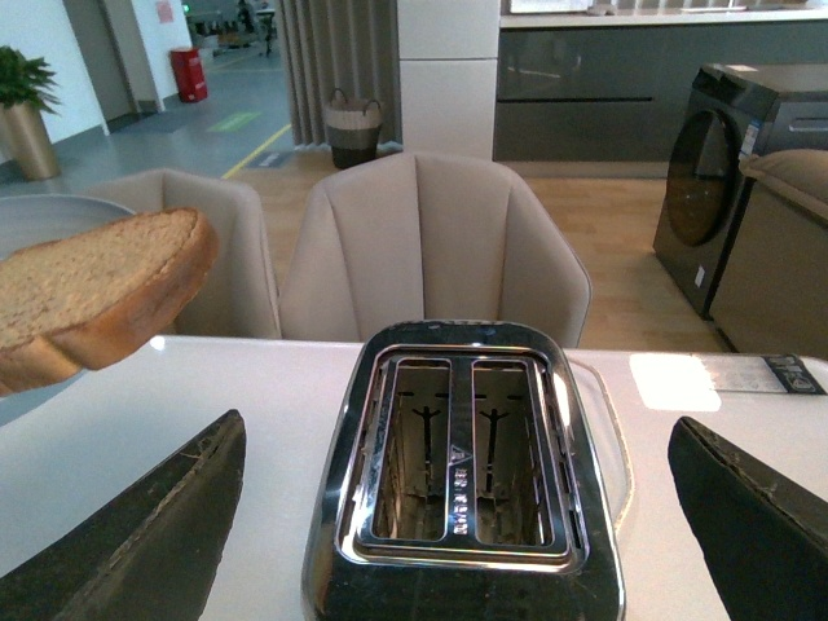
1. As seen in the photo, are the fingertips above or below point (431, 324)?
below
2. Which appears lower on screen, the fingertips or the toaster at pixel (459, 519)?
the toaster at pixel (459, 519)
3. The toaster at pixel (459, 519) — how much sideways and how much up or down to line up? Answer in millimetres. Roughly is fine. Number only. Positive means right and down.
[15, 146]
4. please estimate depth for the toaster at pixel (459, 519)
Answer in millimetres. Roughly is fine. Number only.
256
